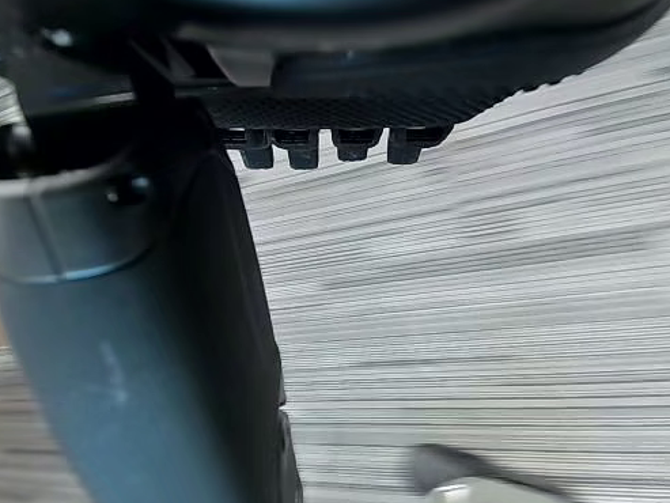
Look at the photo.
How far back from the lens is the spot at (280, 231)? Answer in millimetres. Answer in JSON. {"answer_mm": 709}
Need the farther of the spot at (499, 264) and the spot at (186, 303) from the camera. Answer in JSON. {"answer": "spot at (499, 264)"}
What's the z-distance of the spot at (472, 26) from the camera? Answer in millimetres. Answer in JSON. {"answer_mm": 48}
The spot at (623, 173) is how far from the camera? Answer in millimetres. Answer in JSON. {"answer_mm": 522}
Estimate depth: the spot at (381, 244). Answer in millimetres. Answer in JSON. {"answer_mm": 628}
how far away is the spot at (658, 110) from the camera in this shot
Answer in millimetres. Answer in JSON. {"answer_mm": 526}
